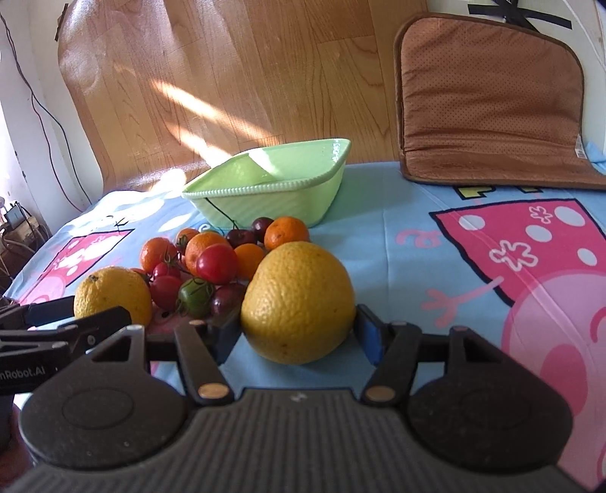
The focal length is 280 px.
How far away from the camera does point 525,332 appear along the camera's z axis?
0.403ft

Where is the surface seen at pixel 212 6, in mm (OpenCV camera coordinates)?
(-137, -387, 325)

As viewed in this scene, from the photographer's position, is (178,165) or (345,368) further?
(178,165)

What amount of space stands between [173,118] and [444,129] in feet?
1.611

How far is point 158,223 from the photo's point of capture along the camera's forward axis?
1.243 ft

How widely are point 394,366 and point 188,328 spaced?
0.219 ft

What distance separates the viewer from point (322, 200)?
26.6 centimetres

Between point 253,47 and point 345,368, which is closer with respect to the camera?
point 345,368

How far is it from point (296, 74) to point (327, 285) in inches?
15.56

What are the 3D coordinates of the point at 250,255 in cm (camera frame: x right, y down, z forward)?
(-3.4, 0.9, 21.1)

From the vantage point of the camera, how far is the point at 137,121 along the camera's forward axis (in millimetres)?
497

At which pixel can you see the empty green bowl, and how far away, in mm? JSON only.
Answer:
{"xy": [273, 198], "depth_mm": 252}

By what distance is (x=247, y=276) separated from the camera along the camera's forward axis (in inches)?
8.13

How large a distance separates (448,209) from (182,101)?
47.8 centimetres

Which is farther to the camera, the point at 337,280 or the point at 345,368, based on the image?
the point at 345,368

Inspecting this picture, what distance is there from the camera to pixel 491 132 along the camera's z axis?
13.88 inches

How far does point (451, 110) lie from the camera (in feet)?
1.165

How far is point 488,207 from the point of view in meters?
0.239
